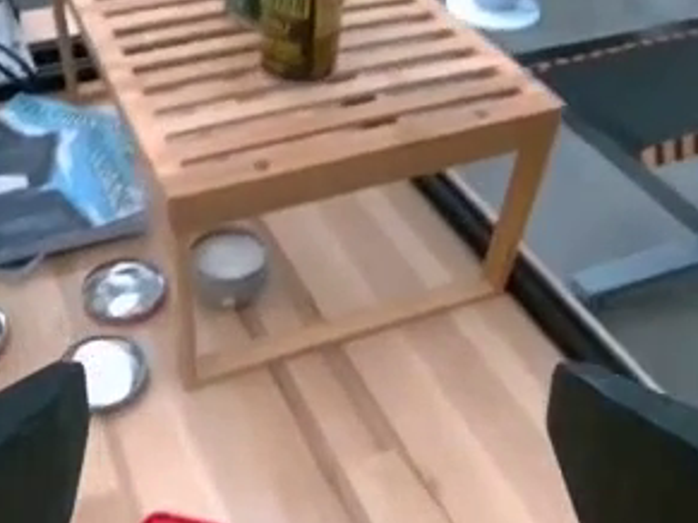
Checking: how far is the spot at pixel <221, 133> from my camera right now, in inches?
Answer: 17.6 inches.
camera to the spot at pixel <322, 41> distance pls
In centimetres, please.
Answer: 47.0 centimetres.
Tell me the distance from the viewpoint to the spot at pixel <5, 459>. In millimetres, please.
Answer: 71 millimetres.
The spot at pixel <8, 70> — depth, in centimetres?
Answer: 74.1 centimetres.
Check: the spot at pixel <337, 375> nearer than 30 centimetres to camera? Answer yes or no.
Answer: No.
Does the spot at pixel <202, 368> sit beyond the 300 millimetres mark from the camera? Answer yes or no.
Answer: Yes.
